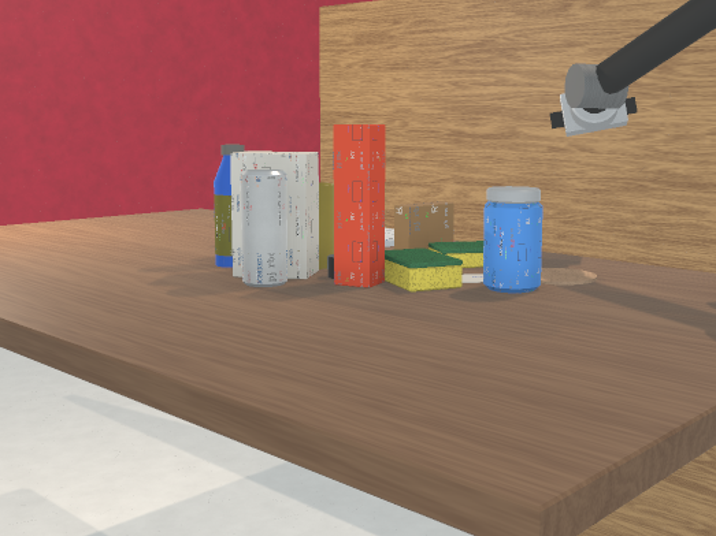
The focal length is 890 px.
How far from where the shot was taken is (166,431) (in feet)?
8.29

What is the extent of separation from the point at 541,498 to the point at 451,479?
2.12 inches

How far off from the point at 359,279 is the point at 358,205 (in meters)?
0.09

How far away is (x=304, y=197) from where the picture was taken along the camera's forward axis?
1.07 m

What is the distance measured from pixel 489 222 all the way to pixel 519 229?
0.120 ft

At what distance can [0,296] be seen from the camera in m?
1.00

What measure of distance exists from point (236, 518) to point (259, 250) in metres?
1.11

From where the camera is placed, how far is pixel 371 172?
40.02 inches

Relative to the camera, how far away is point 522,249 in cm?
98.7

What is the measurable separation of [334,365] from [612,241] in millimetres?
1024

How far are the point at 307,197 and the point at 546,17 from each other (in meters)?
0.81

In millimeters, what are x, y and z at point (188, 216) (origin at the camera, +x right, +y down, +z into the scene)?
(-330, -101, 1760)

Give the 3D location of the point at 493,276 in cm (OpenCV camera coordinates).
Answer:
(15.4, 1.0, 100.3)

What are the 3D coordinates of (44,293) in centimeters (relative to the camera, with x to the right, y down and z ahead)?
(-34.7, 2.7, 101.5)

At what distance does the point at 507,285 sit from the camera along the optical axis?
995 millimetres

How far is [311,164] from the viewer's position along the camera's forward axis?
1.09 m

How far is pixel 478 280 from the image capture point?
42.18 inches

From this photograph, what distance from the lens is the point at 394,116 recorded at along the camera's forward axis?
6.420ft
